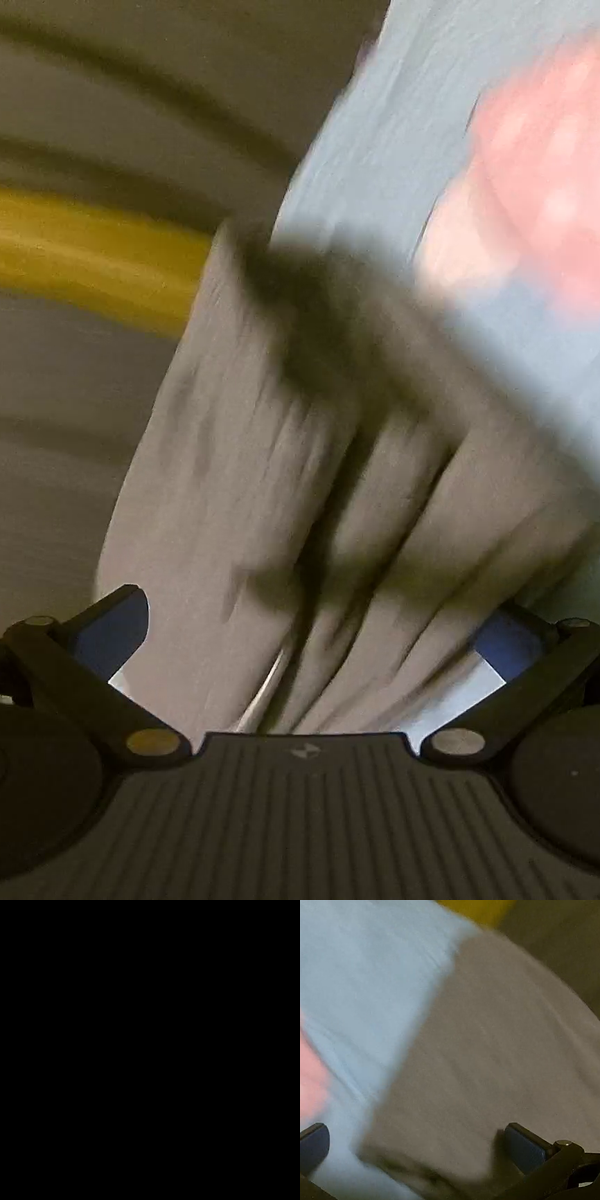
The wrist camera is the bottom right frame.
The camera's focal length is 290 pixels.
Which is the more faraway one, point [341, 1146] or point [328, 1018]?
point [328, 1018]
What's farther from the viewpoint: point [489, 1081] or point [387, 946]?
point [387, 946]
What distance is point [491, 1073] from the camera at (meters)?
0.187m
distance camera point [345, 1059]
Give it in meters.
0.170m
